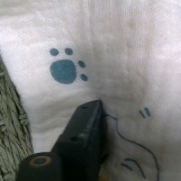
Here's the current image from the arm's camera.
<question>Please tell me the depth of pixel x=62, y=78 as seen from the camera.</question>
<answer>around 10.9 cm</answer>
<question>Please tell me the depth of the cloth seen at x=139, y=37 as seen from the camera.</question>
<answer>around 9.0 cm</answer>
<question>Please tell me the depth of pixel x=175, y=99 as seen from the camera.</question>
<answer>around 8.4 cm</answer>
<question>Please tell me the depth of pixel x=10, y=8 as seen from the camera.</question>
<answer>around 11.0 cm</answer>
